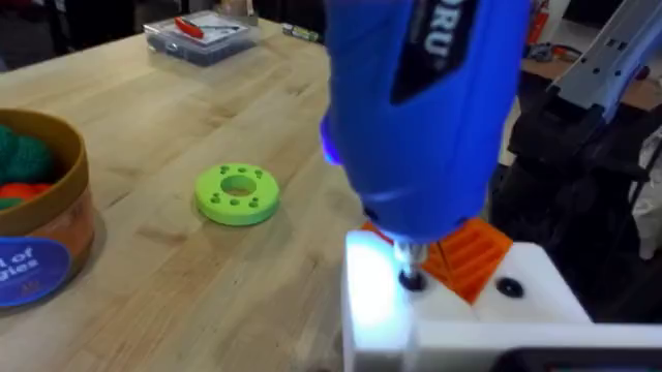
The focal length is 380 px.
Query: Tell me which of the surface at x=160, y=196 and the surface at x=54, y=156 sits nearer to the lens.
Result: surface at x=54, y=156
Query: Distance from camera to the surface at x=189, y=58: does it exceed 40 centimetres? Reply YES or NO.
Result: YES
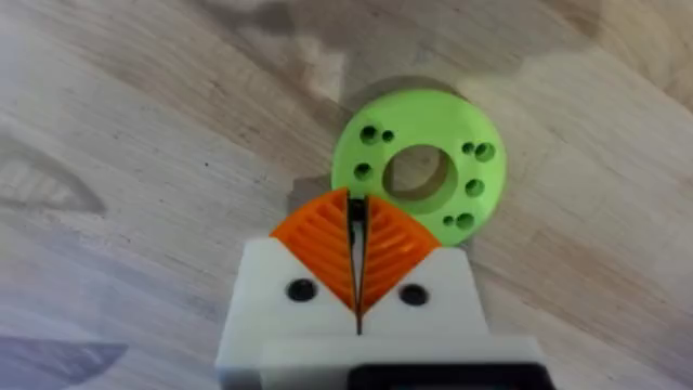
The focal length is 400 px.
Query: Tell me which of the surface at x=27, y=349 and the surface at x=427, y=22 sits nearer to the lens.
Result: surface at x=427, y=22
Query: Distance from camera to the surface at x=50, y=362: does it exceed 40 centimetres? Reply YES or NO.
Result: NO
